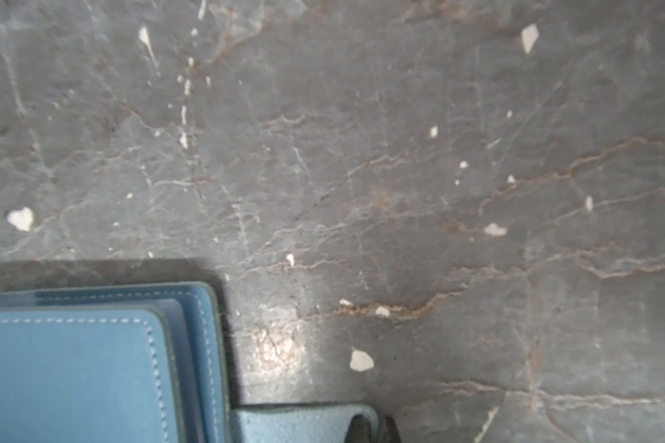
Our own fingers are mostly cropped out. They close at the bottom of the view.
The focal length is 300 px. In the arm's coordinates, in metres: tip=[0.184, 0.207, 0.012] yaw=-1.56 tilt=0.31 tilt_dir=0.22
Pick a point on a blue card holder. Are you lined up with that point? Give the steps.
Blue card holder: pixel (96, 406)
Spot straight below the gripper: (371, 418)
Error right in the picture ~ -0.075 m
Error up in the picture ~ 0.014 m
Picture right, in the arm's axes = (cos(yaw), sin(yaw)) = (cos(-1.56), sin(-1.56)) = (0.011, -1.000)
Picture up, in the arm's axes = (-sin(yaw), cos(yaw)) = (1.000, 0.011)
Move = error right * picture right + error up * picture up = -0.075 * (0.011, -1.000) + 0.014 * (1.000, 0.011) = (0.013, 0.075) m
Goal = tip + move = (0.184, 0.207) + (0.013, 0.075) = (0.197, 0.282) m
Distance to move = sqrt(0.013**2 + 0.075**2) = 0.076 m
Lined up (within 0.02 m)? 0.076 >= 0.02, so no
